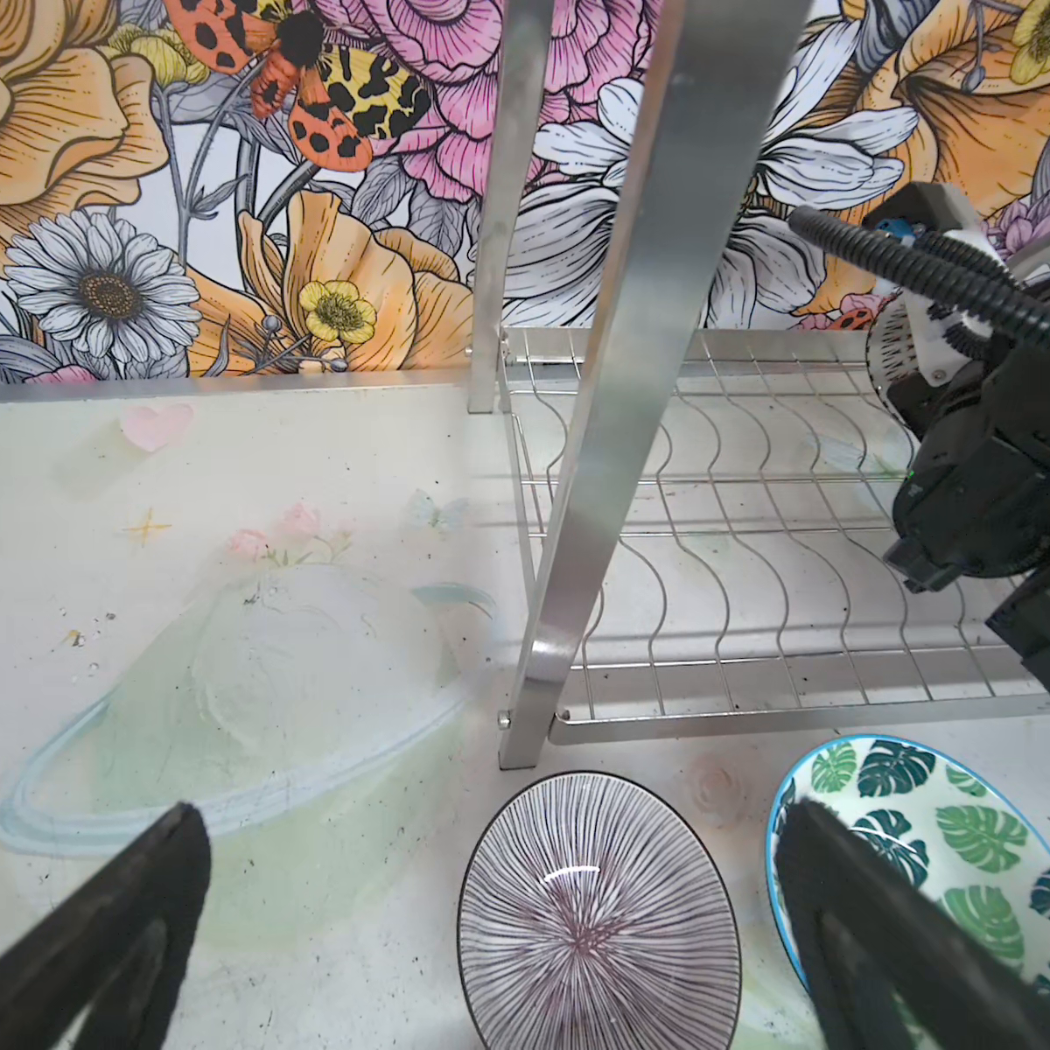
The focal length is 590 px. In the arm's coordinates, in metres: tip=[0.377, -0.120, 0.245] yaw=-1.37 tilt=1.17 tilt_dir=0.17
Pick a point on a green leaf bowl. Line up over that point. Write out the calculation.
Green leaf bowl: pixel (900, 793)
Going straight down, the gripper lands at: (460, 967)
Gap right in the image ≈ 0.209 m
Gap up in the image ≈ 0.061 m
Image right, in the arm's axes = (cos(yaw), sin(yaw)) = (cos(-1.37), sin(-1.37)) = (0.199, -0.980)
Image up, in the arm's axes = (-sin(yaw), cos(yaw)) = (0.980, 0.199)
Move = gap right × image right + gap up × image up = 0.209 × (0.199, -0.980) + 0.061 × (0.980, 0.199) = (0.101, -0.193) m
New position = tip + move = (0.377, -0.120) + (0.101, -0.193) = (0.478, -0.313) m
Distance to move = √(0.101² + (-0.193)²) = 0.218 m
Lined up already (within 0.02 m)? 0.218 ≥ 0.02, so no
